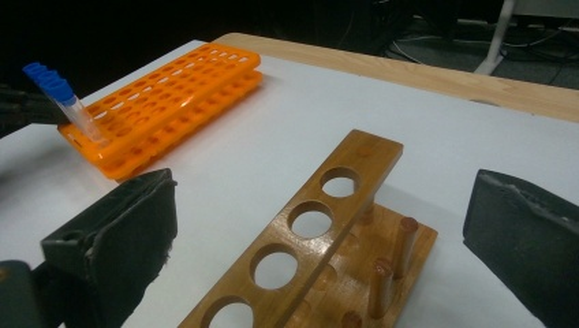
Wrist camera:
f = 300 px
measured depth of the wooden rack at pixel [321, 211] = 0.162 m
the orange rack at pixel [171, 96] distance to camera = 0.359 m
distance from the spot at [455, 160] to the spot at [275, 67] = 0.304 m
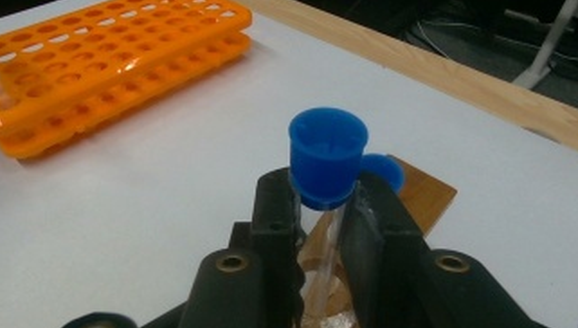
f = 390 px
measured depth of the spot at [207, 188] = 0.280 m
the spot at [107, 136] distance to camera = 0.318 m
distance from the spot at [224, 209] to the spot at [107, 136] = 0.129 m
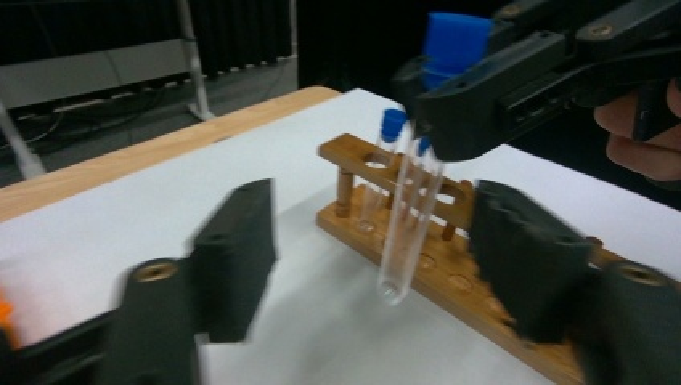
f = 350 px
measured depth of the cap at pixel [455, 40] = 0.100 m
the spot at [654, 108] distance to camera = 0.087 m
distance from the cap at pixel [455, 40] to the spot at [354, 209] = 0.236 m
